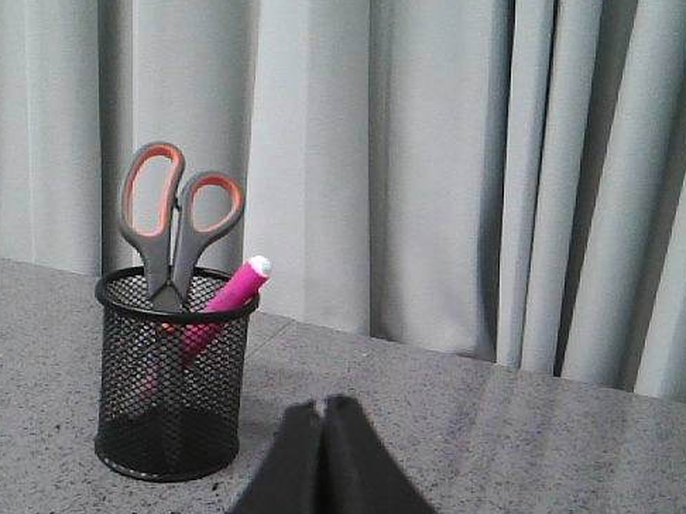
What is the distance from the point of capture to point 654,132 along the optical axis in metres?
0.556

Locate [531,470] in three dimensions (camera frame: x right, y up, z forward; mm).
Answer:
(117, -132, 432)

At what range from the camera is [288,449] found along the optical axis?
93mm

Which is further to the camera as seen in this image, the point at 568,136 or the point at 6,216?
the point at 6,216

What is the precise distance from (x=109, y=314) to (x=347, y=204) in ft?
0.959

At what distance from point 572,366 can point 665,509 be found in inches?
8.37

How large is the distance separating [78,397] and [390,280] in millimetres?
307

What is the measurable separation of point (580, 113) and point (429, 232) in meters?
0.161

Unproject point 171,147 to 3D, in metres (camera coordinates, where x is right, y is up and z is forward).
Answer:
(-0.109, 0.069, 0.438)

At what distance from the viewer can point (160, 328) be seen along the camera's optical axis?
351 mm

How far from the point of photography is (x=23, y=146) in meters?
0.722

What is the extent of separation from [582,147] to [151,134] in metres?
0.380

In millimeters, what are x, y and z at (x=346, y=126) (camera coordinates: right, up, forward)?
(3, 112, 596)

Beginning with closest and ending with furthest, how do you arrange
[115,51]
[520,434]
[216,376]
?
[216,376] < [520,434] < [115,51]

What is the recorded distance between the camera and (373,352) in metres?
0.594

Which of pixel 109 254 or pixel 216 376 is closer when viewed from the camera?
pixel 216 376

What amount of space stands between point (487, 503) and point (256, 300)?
0.567 feet

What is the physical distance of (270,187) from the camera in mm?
630

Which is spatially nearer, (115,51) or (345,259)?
(345,259)

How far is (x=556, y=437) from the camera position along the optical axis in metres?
0.482

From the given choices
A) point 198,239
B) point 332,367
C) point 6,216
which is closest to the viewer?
point 198,239

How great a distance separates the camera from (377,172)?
0.633 m

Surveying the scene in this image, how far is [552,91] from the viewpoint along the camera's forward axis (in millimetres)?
559
